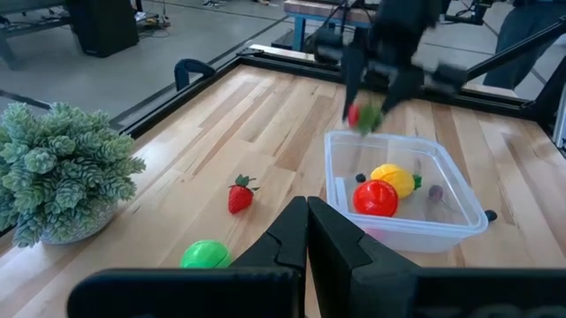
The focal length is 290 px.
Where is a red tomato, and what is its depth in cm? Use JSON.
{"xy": [376, 199], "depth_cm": 35.0}
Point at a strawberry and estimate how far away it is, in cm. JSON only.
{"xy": [240, 195], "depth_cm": 36.5}
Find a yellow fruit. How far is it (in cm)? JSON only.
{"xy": [387, 172], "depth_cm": 39.1}
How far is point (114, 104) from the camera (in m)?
2.303
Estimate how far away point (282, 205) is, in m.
0.386
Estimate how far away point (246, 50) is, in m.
0.831
